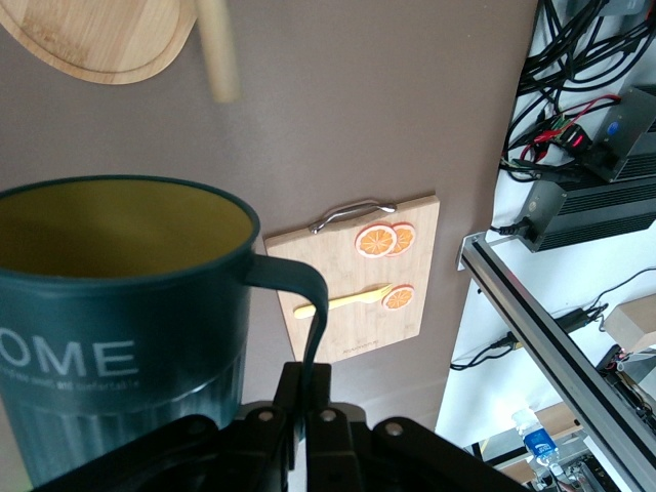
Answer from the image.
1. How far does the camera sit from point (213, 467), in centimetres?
9.1 centimetres
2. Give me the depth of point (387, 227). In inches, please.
20.7 inches
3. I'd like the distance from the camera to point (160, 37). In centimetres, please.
31.3 centimetres
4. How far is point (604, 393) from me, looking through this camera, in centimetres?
45.0 centimetres
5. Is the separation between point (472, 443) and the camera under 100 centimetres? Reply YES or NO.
NO
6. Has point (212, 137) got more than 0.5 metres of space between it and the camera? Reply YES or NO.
NO
